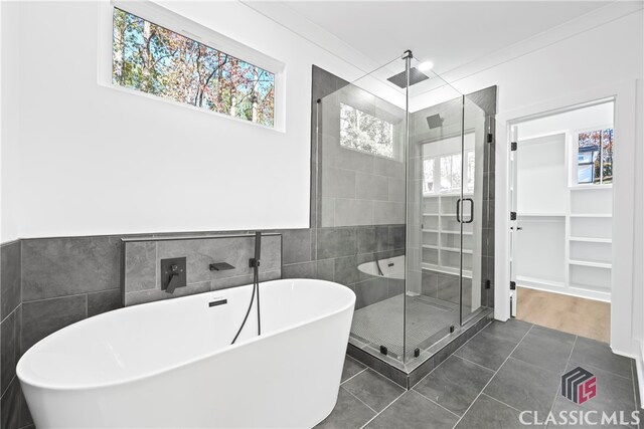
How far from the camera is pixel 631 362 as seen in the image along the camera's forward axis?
6.14ft

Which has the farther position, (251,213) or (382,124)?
(382,124)

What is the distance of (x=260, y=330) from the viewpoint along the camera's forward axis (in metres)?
1.75

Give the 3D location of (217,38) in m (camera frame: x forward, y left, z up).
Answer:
(1.86, 0.74, 1.26)

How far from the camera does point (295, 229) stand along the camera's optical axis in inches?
87.7

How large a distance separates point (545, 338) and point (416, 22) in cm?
291

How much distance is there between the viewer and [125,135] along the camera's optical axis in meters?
1.46

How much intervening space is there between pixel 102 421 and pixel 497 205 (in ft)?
10.3

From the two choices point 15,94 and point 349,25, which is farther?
point 349,25

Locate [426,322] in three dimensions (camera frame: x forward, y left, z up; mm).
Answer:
(2248, -899, -930)

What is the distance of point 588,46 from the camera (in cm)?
216

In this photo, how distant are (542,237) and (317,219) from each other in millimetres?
3611

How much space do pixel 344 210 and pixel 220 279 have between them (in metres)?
1.25

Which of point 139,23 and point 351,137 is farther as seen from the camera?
point 351,137

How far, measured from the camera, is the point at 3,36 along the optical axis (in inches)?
41.3

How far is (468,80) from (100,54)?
129 inches

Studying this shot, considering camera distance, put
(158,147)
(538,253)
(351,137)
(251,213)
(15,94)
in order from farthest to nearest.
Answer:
1. (538,253)
2. (351,137)
3. (251,213)
4. (158,147)
5. (15,94)

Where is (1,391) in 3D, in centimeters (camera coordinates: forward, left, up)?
(104, 128, -71)

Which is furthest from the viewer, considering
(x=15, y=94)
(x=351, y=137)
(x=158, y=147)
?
(x=351, y=137)

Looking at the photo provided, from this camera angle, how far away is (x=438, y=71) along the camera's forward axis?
9.62ft

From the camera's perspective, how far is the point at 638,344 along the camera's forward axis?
1.89 metres

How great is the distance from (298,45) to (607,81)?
2.50 m

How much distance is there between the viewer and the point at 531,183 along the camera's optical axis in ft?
12.8
